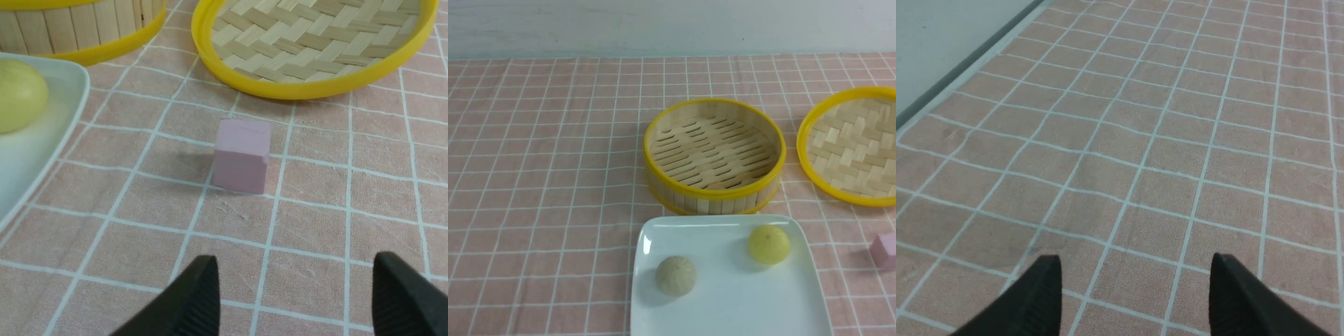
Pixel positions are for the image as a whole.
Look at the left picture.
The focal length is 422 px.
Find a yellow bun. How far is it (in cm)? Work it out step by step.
Position in the image: (6, 95)
Edge pixels: (10, 58), (10, 133)
Apparent size = 133 - 58 = 75 px
True size: about 5.0 cm
Depth = focal length * true size / apparent size = 422 * 5.0 / 75 = 28.1 cm
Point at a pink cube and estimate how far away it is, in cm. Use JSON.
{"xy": [243, 154], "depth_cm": 26.0}
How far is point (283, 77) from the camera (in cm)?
36.1
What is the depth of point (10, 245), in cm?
23.7
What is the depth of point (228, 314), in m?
0.222
